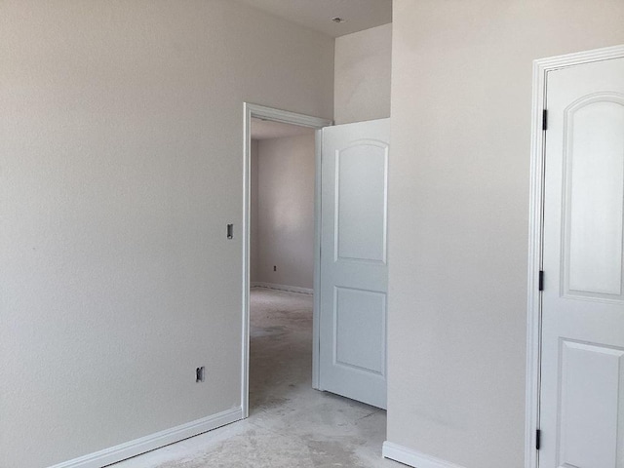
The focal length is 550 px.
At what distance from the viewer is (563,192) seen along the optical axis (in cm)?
251

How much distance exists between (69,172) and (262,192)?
7726 mm

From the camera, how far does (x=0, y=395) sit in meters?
2.63

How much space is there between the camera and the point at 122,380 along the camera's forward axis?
3.09 meters

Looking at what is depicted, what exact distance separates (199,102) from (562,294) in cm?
232

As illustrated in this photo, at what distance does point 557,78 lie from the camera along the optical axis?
2510mm

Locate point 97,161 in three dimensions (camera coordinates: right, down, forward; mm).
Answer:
(-1148, -390, 2963)

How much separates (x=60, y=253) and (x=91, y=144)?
60 centimetres

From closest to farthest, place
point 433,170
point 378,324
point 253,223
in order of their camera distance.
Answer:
point 433,170 → point 378,324 → point 253,223

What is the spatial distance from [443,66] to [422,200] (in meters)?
0.71

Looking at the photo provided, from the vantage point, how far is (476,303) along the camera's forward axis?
279 cm

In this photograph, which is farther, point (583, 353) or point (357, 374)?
point (357, 374)

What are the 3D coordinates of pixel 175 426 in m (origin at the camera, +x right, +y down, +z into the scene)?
(-0.83, 1.17, 3.36)

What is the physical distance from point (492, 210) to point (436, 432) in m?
1.22

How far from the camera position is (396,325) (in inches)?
123

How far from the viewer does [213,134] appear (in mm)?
3510

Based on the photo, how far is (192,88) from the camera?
339cm

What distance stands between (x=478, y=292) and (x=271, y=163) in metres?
7.89

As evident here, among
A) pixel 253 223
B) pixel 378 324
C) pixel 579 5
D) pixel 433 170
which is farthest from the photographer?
pixel 253 223

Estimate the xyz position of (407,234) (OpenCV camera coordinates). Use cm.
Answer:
(53, 0, 308)

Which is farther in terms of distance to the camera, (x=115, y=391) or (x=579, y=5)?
(x=115, y=391)

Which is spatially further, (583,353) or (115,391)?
(115,391)

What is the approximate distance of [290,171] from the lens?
32.7ft
